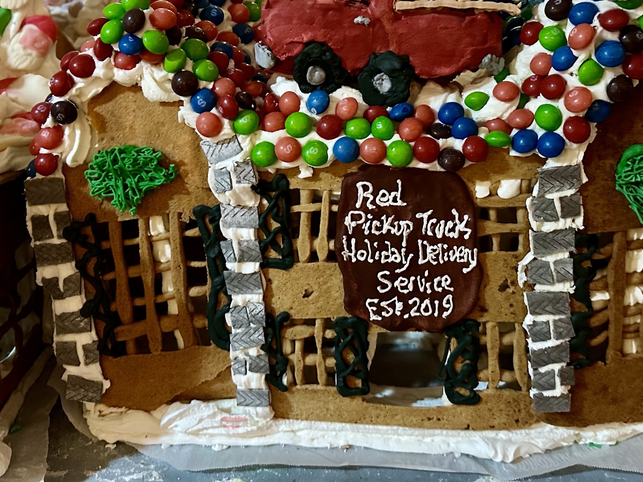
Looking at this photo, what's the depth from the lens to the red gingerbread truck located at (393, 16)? About 0.397 meters.
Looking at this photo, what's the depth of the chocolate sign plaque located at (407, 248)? About 0.417 meters.
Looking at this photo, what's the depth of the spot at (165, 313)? About 0.457 meters.
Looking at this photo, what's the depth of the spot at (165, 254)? About 0.437 meters.
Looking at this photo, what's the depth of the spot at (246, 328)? About 0.433 meters.
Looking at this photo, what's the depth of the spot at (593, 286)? About 0.427 meters.
